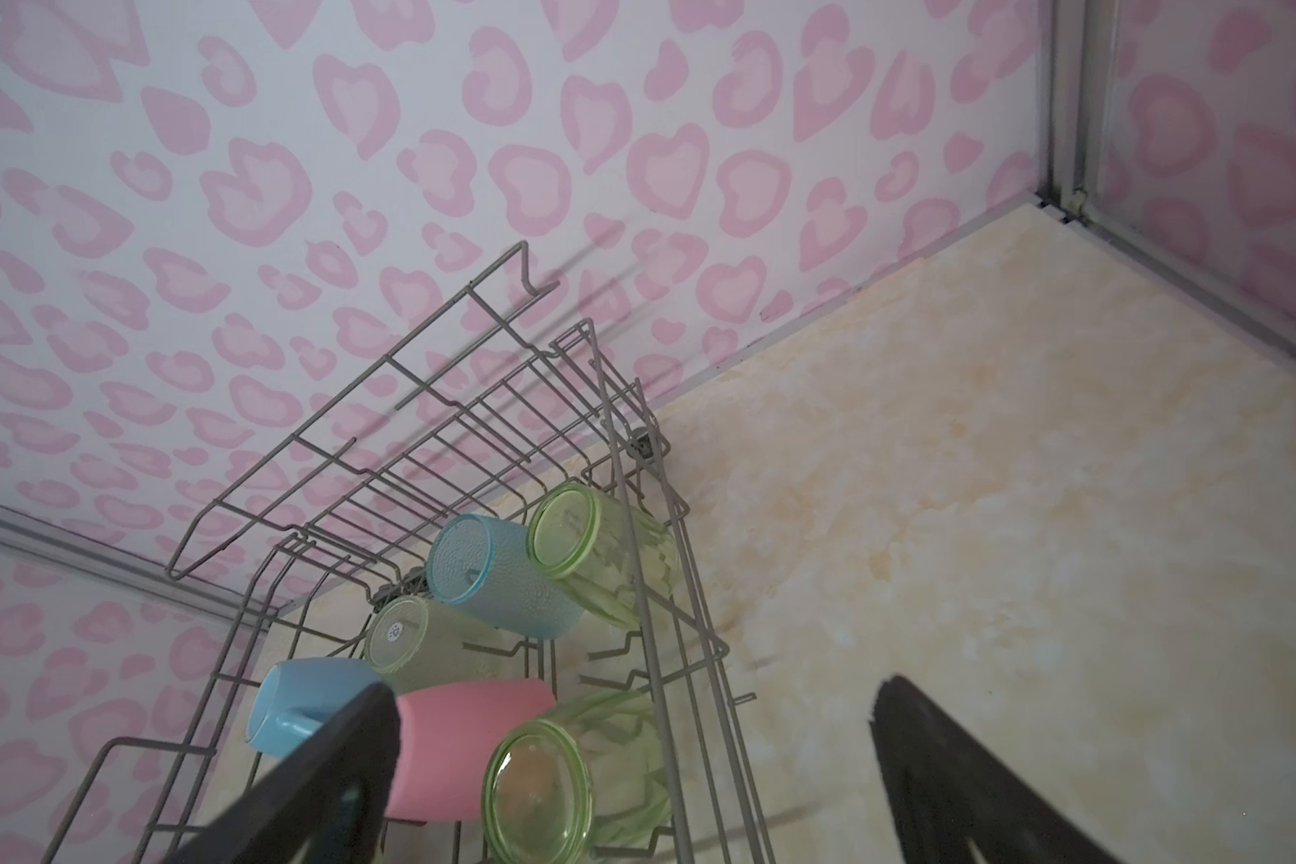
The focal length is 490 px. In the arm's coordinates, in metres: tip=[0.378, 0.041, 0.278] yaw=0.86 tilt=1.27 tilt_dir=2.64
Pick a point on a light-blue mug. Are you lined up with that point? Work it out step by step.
Light-blue mug: at (309, 687)
Going straight down, the gripper lands at: (899, 833)
Error right in the picture ≈ -0.406 m
Error up in the picture ≈ 0.103 m
Picture right, in the arm's axes = (cos(yaw), sin(yaw)) = (cos(0.86), sin(0.86)) = (0.652, 0.758)
Picture up, in the arm's axes = (-sin(yaw), cos(yaw)) = (-0.758, 0.652)
Move = error right × picture right + error up × picture up = -0.406 × (0.652, 0.758) + 0.103 × (-0.758, 0.652) = (-0.343, -0.241) m
Goal = tip + move = (0.378, 0.041) + (-0.343, -0.241) = (0.035, -0.200) m
Length of the move = √((-0.343)² + (-0.241)²) = 0.419 m
Lined up (within 0.02 m)? 0.419 ≥ 0.02, so no
